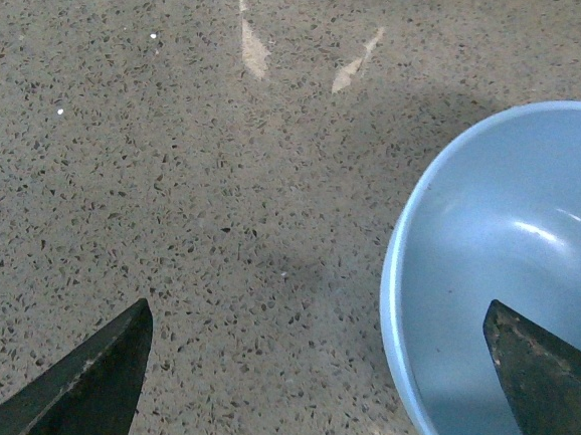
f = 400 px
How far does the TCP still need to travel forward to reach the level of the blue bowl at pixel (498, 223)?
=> 2.8 in.
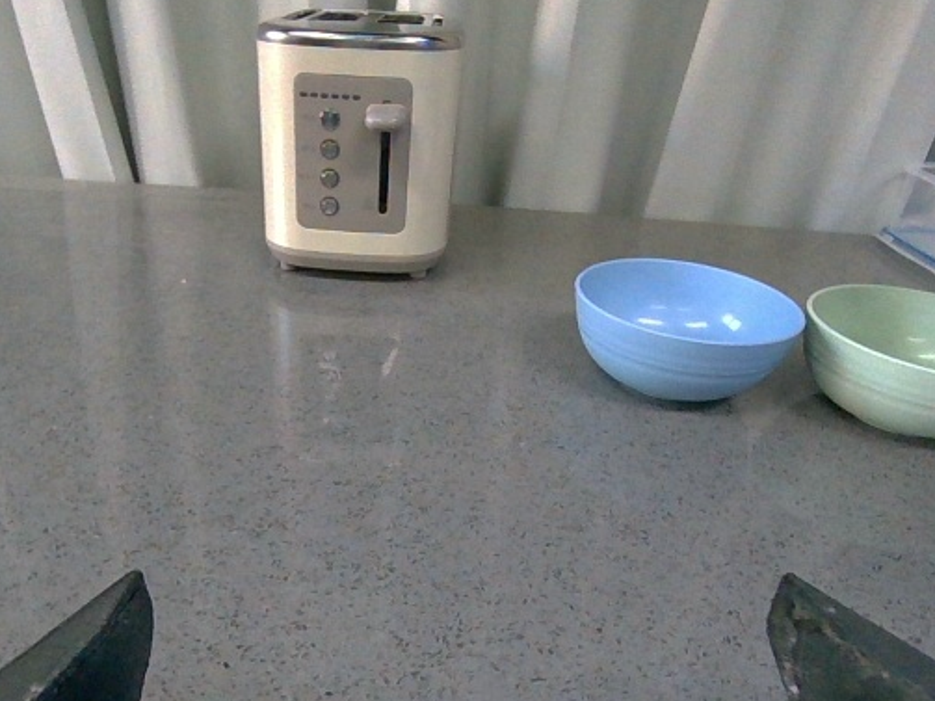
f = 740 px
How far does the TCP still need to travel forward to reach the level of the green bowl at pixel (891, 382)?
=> 11.0 in.
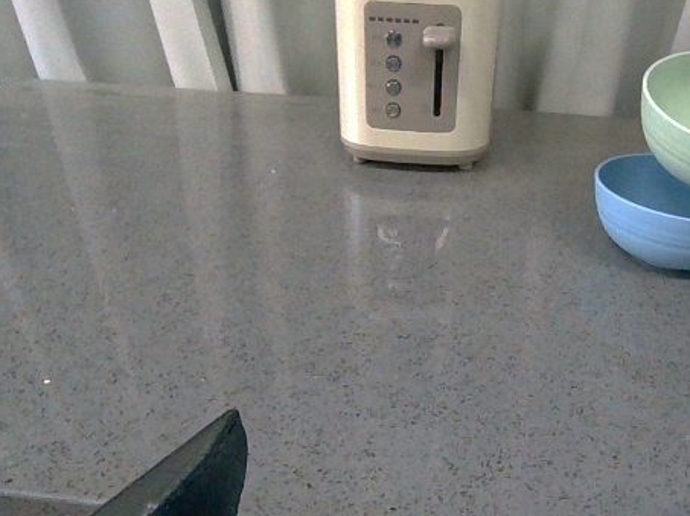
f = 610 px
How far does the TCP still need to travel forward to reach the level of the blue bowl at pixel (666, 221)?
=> 11.7 in.
